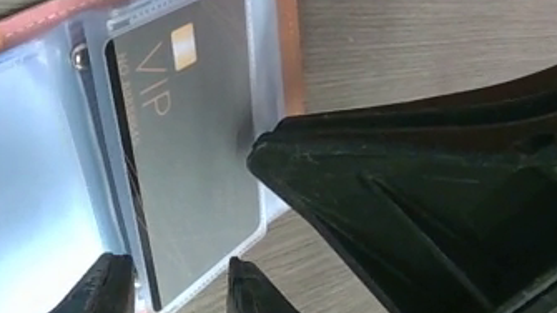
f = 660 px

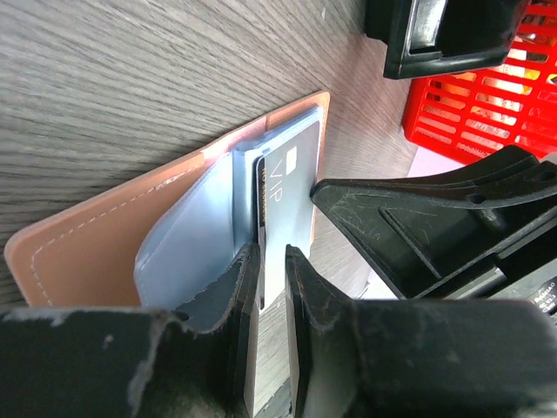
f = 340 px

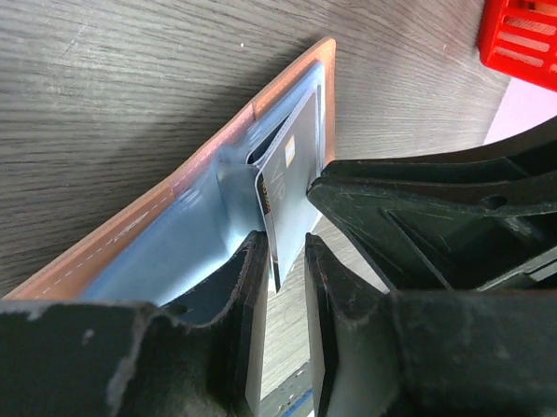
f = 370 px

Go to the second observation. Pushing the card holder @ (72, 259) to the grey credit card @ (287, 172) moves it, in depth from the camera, farther
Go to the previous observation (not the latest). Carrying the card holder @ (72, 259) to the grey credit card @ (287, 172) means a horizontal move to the right in the frame.
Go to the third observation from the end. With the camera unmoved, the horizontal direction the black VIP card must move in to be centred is right.
